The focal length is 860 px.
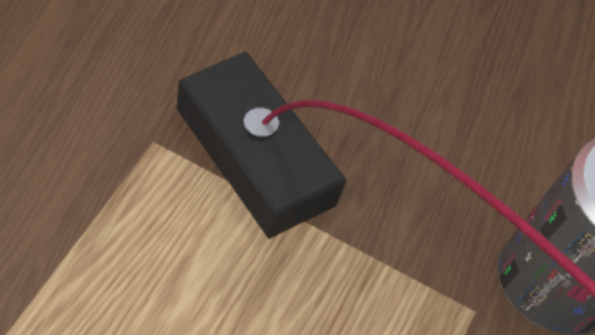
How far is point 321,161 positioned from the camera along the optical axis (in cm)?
54.2

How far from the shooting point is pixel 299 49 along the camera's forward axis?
0.635 metres

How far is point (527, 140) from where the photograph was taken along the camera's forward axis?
0.620 m

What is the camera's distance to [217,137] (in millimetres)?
546

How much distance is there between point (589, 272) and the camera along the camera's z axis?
48.2 centimetres

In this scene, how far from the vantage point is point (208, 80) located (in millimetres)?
563

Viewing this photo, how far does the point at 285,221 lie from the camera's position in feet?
1.757
